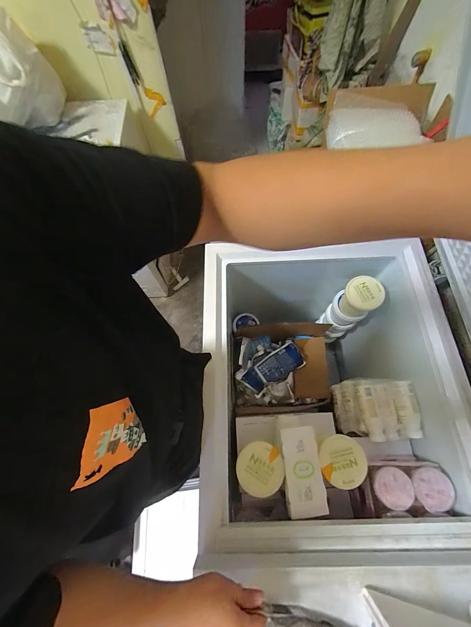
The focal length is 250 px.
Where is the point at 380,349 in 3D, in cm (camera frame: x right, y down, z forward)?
(68.5, 17.0, 117.2)

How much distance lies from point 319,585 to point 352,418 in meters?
0.411

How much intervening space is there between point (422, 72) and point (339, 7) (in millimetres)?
370

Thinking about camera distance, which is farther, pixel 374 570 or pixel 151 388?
pixel 374 570

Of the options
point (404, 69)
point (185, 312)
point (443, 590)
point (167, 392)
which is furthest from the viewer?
point (185, 312)

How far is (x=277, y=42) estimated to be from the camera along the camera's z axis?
1.913 metres

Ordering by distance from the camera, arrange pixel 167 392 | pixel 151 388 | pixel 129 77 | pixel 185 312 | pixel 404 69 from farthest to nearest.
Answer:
1. pixel 185 312
2. pixel 129 77
3. pixel 404 69
4. pixel 167 392
5. pixel 151 388

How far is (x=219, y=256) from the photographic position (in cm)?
78.6

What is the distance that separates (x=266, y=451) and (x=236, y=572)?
22.6cm

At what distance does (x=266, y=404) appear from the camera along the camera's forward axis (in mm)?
986

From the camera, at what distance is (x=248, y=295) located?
1.018 metres

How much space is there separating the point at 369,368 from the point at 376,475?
67.9 centimetres

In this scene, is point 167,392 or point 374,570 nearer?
point 167,392

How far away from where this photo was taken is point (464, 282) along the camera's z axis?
57.3 centimetres

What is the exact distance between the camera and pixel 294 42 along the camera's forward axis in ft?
4.759

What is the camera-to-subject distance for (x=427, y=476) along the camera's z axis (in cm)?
60.4

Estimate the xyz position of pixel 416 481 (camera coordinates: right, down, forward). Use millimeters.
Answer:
(442, 409, 604)

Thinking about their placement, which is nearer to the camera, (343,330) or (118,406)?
(118,406)

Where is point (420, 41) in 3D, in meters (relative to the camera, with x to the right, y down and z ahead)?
(0.645, -0.950, 0.864)

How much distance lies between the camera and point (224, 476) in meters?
0.588

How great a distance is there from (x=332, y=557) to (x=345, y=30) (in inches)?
61.48

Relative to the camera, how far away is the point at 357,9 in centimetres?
87.2
